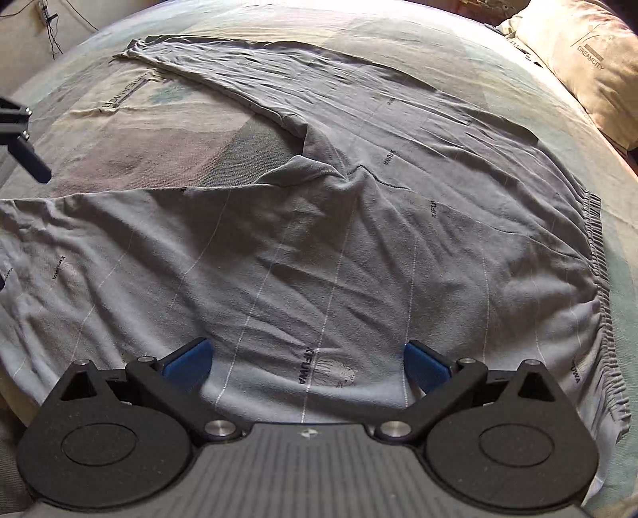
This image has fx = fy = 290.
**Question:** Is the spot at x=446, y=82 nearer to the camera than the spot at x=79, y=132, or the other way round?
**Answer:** The spot at x=79, y=132.

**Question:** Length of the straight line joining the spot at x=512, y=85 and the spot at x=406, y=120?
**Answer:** About 32.4 cm.

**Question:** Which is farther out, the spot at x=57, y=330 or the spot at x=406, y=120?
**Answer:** The spot at x=406, y=120.

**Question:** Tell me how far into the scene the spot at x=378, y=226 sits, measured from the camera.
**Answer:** About 17.5 cm.

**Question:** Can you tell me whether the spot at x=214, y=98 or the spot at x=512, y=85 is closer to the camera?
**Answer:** The spot at x=214, y=98.

